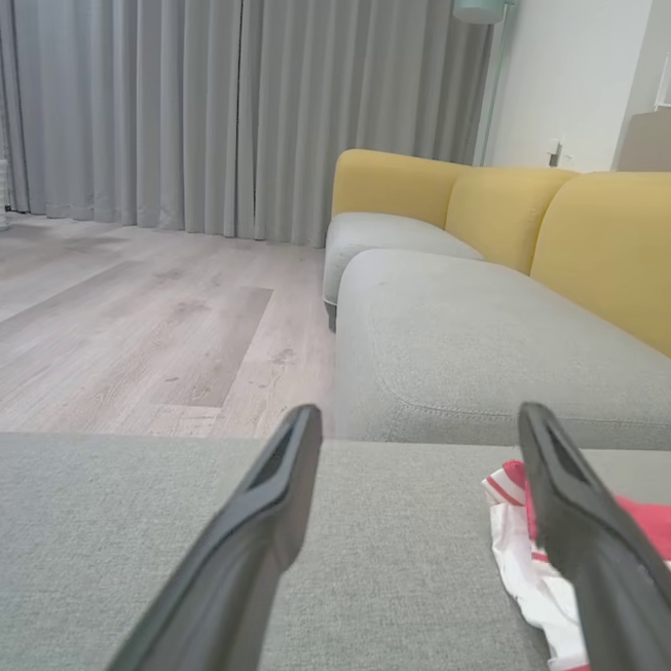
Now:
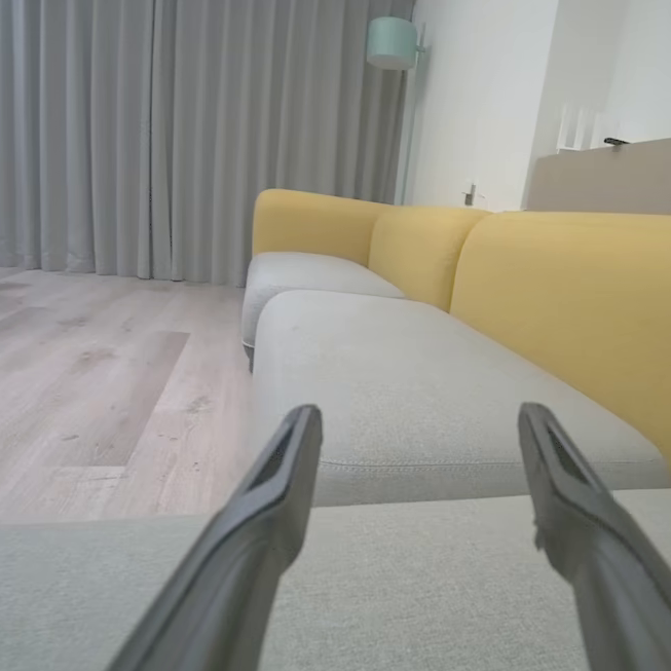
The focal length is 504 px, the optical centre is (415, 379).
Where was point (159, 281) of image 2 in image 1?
[243, 239]
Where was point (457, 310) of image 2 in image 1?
[538, 273]
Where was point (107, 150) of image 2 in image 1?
[197, 110]
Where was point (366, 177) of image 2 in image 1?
[446, 136]
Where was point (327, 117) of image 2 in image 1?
[409, 75]
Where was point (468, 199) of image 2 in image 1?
[553, 160]
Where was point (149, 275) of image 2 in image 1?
[234, 234]
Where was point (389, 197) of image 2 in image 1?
[469, 157]
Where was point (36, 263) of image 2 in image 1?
[132, 219]
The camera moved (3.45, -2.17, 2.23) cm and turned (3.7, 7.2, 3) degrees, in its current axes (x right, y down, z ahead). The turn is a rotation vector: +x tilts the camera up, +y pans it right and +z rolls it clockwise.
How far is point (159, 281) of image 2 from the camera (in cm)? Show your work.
In image 1: (243, 239)
Lens distortion: small
With the camera's turn undone = (243, 239) rotated by (-3.7, -7.2, -3) degrees = (165, 278)
Disparity in x = 165 - 159 = 6 px, too small to triangulate
Estimated depth ≈ 320.7 cm
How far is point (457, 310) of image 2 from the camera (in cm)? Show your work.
In image 1: (538, 273)
Lens distortion: small
With the camera's turn undone = (538, 273) rotated by (-3.7, -7.2, -3) degrees = (467, 304)
Disparity in x = 467 - 457 = 10 px
Pixels from centre = 467 - 415 = 52 px
Depth = (focal length * move right - pixels from centre * move ahead) / disparity = (504 * 3.45 - 52 * 2.23) / 10 = (1738.8 - 115.96) / 10 = 1622.84 / 10 = 162.3 cm
